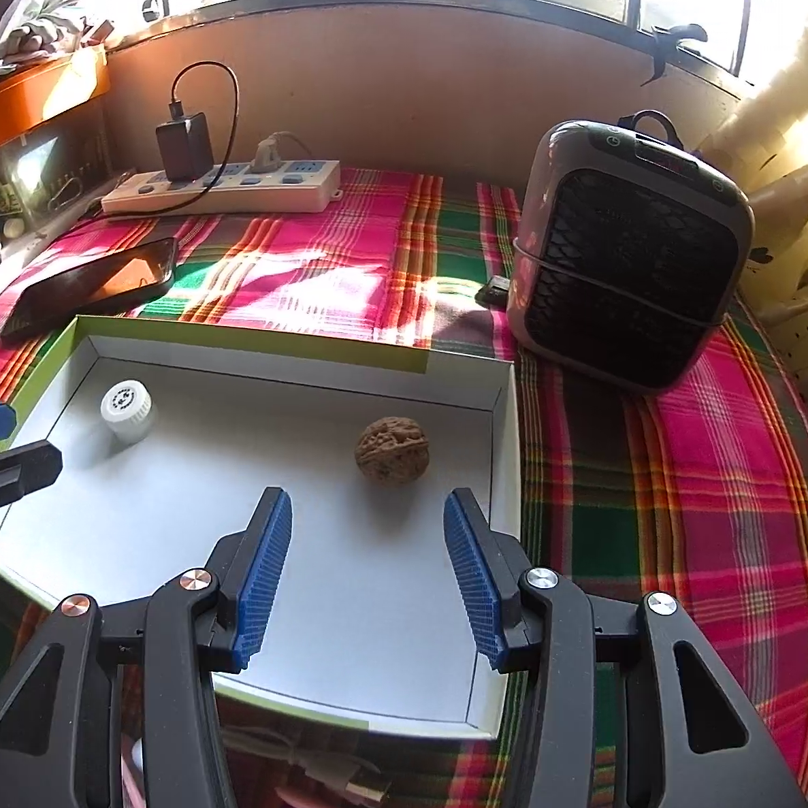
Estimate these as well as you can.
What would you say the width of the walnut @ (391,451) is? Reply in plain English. The real-world width of the walnut @ (391,451) is close to 2.9 cm.
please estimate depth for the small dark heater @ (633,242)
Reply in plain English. From where the picture was taken, the small dark heater @ (633,242) is about 14.9 cm away.
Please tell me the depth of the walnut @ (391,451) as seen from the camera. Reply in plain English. From the lens, the walnut @ (391,451) is about 16.0 cm away.
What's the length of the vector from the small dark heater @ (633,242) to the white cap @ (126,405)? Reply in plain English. Measured in 3D, the distance from the small dark heater @ (633,242) to the white cap @ (126,405) is 24.7 cm.
